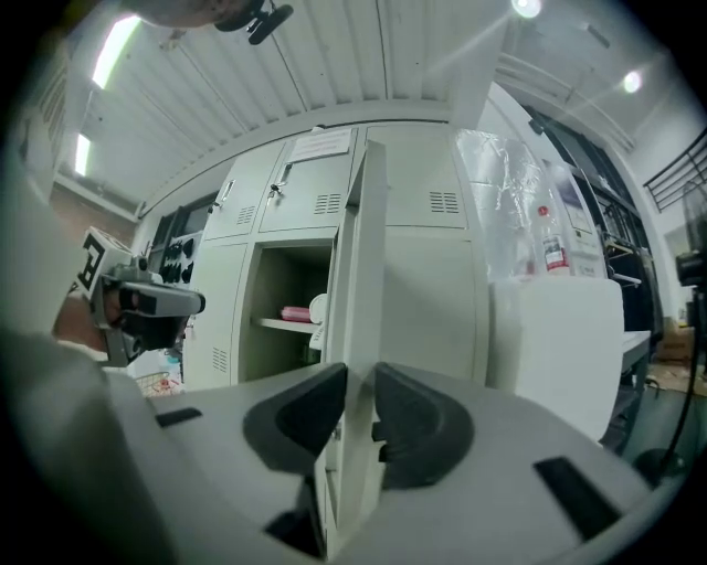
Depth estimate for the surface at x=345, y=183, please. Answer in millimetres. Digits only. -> 407
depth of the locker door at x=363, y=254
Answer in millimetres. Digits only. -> 116
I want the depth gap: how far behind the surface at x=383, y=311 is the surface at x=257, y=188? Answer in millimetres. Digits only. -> 156
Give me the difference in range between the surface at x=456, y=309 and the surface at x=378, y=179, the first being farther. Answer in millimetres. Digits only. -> 171
